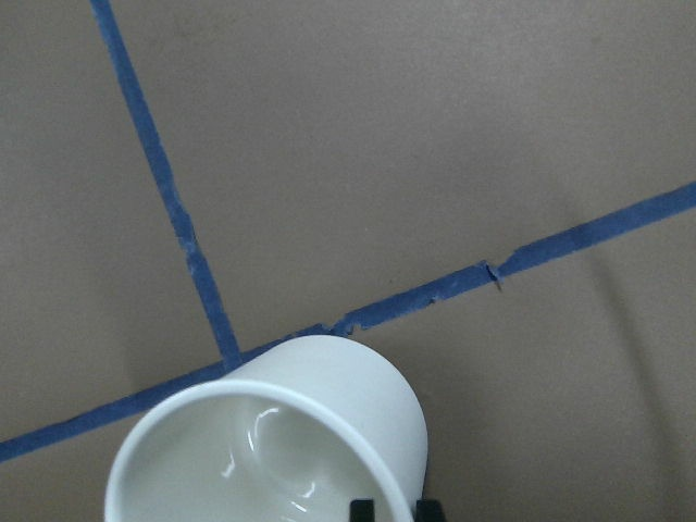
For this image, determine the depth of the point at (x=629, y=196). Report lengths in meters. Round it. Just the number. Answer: 0.21
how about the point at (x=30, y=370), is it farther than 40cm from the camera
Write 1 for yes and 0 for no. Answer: 0
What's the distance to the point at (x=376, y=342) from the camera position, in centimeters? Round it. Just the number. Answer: 23
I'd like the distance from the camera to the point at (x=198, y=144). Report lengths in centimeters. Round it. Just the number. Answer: 24
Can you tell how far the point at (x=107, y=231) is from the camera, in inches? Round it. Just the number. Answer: 10
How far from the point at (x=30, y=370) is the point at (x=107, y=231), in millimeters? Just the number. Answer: 83
